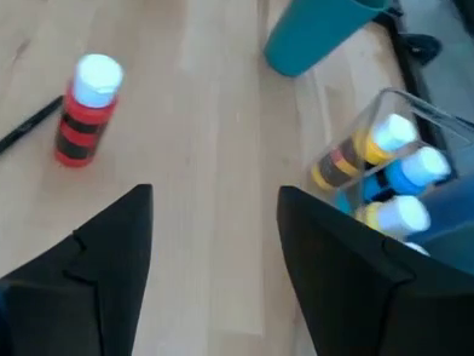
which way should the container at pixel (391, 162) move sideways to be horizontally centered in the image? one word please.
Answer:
left
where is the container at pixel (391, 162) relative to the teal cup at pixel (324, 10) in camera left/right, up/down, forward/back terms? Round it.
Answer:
2 inches right / 6 inches down / 2 inches back
